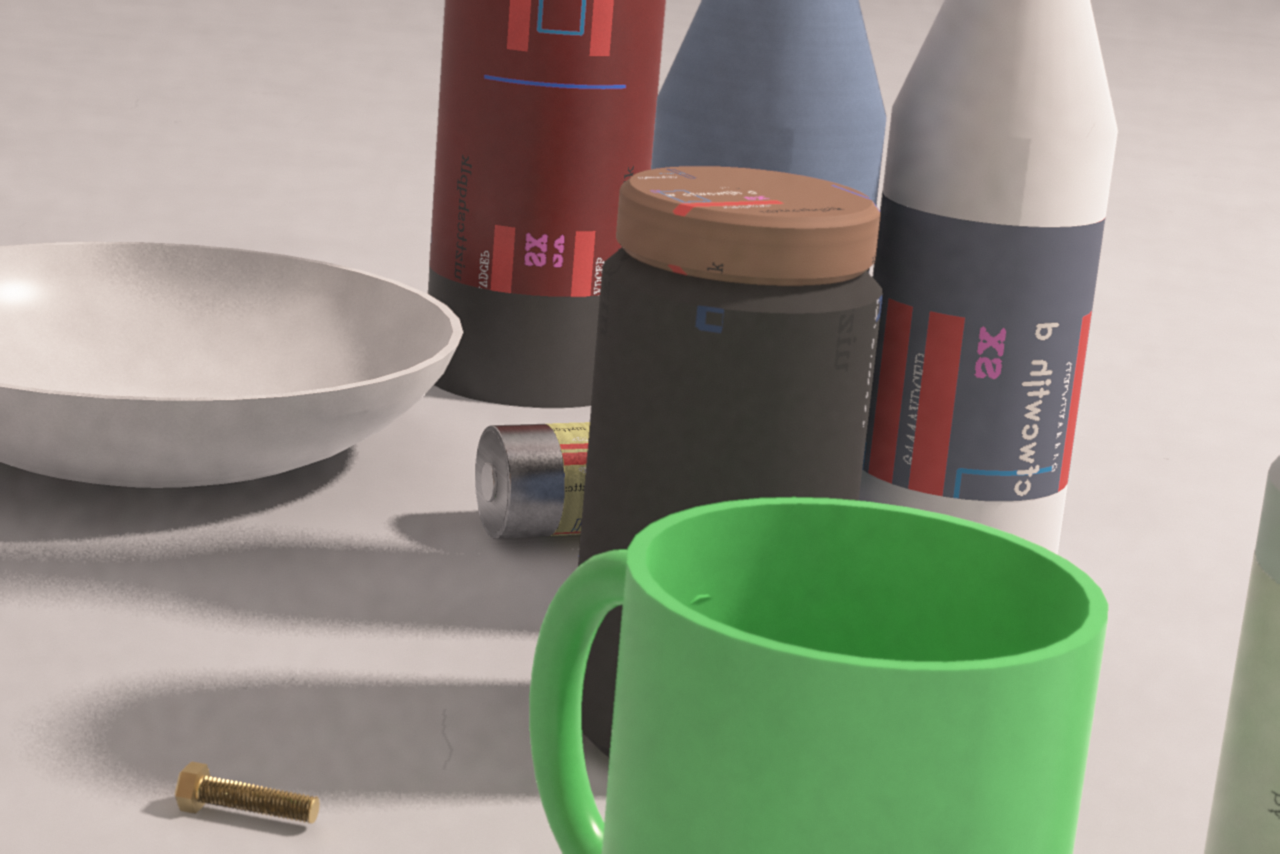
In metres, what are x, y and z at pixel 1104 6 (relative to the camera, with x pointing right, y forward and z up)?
(0.447, 2.296, 0.404)

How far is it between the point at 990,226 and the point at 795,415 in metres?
0.12

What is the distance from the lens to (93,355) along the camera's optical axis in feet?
2.63

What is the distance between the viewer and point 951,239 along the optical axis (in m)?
0.62

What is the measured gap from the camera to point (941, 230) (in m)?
0.62

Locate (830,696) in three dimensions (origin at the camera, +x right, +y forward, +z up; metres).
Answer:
(0.028, 0.356, -0.040)

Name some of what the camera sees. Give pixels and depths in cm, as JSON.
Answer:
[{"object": "bowl", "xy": [202, 349], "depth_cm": 81.4}, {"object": "mug", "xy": [818, 720], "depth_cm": 35.8}]

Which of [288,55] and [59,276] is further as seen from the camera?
[288,55]

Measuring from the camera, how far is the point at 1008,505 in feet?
2.10

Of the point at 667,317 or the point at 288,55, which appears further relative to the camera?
the point at 288,55

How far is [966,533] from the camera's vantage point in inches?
16.58

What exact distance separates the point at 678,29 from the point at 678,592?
1.48 m

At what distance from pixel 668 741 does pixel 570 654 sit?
0.07 meters

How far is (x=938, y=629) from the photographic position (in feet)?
1.40

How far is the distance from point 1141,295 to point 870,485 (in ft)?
1.53

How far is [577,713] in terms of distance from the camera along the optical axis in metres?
0.45

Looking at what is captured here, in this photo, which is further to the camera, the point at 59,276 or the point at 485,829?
the point at 59,276

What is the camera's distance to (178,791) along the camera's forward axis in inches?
20.02
